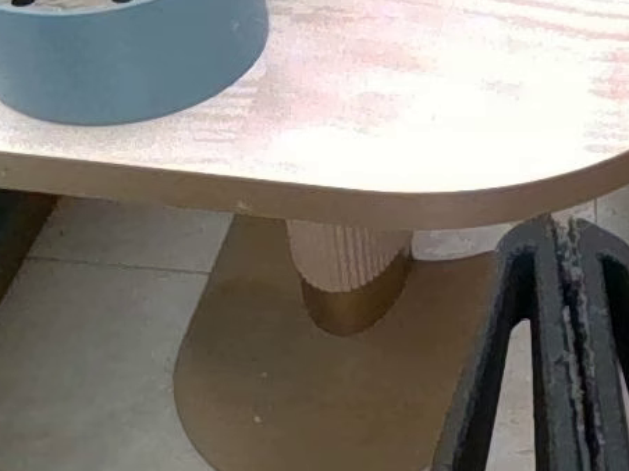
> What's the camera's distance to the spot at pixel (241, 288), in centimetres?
124.1 cm.
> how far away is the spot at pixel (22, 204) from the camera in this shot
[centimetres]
126.1 cm.
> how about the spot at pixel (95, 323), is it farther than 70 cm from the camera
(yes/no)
Yes.
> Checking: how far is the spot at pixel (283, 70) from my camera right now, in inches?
14.6 in.
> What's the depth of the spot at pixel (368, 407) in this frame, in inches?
42.5 in.
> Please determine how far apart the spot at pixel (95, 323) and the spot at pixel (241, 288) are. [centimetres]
18.8 cm.
